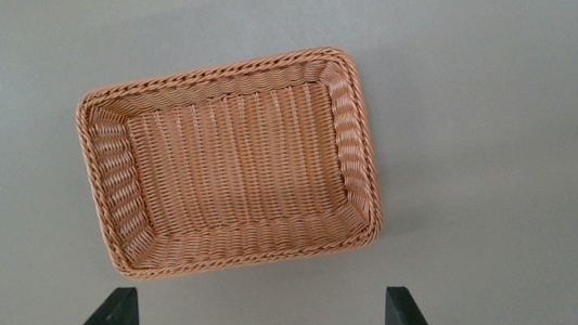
The side offset from the fingertips to the brown basket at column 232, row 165 works out to 6.7 cm left.
The brown basket lies at roughly 56.7 cm from the camera.
